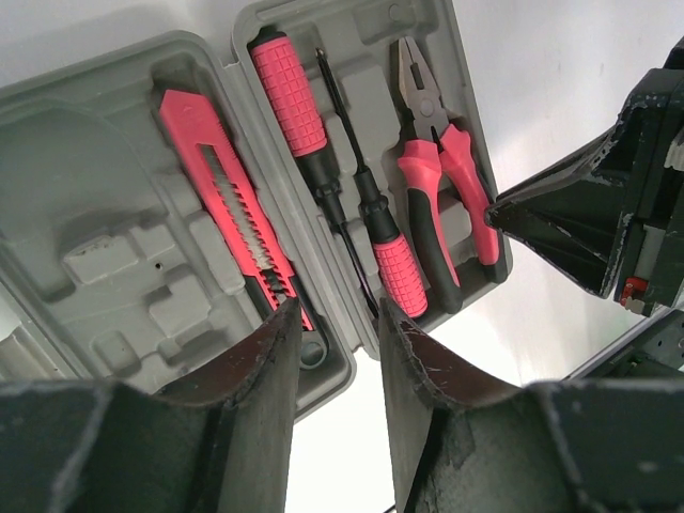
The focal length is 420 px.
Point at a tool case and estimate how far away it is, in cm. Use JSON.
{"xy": [124, 288], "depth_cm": 19.5}
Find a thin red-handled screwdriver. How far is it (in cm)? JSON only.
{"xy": [400, 275], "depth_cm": 24.5}
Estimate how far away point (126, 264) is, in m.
0.18
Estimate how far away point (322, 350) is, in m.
0.24
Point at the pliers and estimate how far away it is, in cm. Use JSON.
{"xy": [438, 150], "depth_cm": 23.8}
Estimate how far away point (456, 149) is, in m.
0.24
